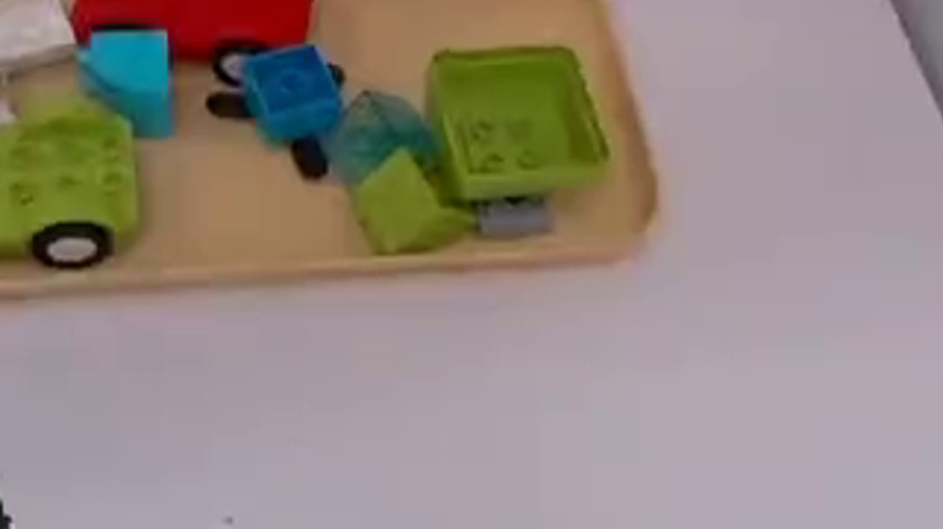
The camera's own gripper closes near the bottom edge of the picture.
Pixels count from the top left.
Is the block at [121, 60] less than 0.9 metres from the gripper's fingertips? Yes
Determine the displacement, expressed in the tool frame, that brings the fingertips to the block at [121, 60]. 0.169 metres to the left / 0.109 metres down / 0.341 metres forward
